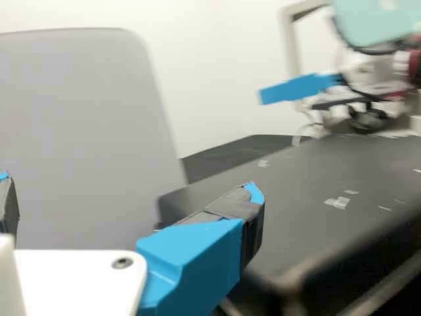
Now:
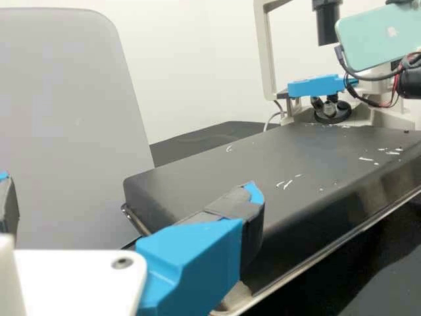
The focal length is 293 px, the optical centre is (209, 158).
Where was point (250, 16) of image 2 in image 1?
[272, 30]
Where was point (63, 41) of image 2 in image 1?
[97, 60]
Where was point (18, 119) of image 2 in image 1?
[53, 139]
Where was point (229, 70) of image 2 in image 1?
[252, 84]
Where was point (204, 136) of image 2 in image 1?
[228, 151]
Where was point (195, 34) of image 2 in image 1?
[217, 50]
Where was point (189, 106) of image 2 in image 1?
[212, 122]
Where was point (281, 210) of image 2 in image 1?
[341, 232]
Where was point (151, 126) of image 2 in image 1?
[175, 142]
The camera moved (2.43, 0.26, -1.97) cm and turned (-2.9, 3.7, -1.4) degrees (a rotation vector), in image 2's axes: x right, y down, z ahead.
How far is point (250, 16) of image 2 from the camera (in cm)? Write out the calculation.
Same point in image 1: (272, 30)
Lens distortion: small
Corrected for the turn = (272, 30) rotated by (2.9, -3.7, 1.4) degrees = (257, 15)
Disparity in x = 257 - 250 = 7 px, too small to triangulate
Depth by eye ~ 128.8 cm
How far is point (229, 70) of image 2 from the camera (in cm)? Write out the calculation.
Same point in image 1: (252, 84)
Lens distortion: small
Corrected for the turn = (252, 84) rotated by (2.9, -3.7, 1.4) degrees = (235, 69)
Disparity in x = 235 - 229 = 6 px, too small to triangulate
Depth by eye ~ 144.9 cm
